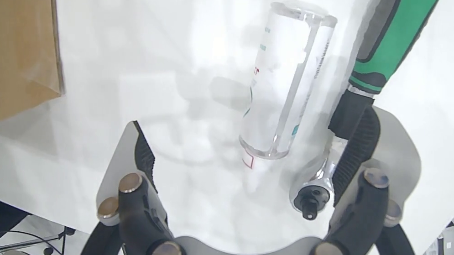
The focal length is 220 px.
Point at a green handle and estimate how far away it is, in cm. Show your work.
Pixel: (407, 3)
Edges: (378, 5), (423, 27)
Size in the image = √((423 − 378)² + (27 − 5)²) = 50 px
Real size ≈ 2.7 cm
Depth = focal length × real size / size in the image = 220 × 2.7 / 50 = 11.9 cm
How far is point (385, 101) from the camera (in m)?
0.159
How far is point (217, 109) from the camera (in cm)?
18.4
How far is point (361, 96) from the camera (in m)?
0.144
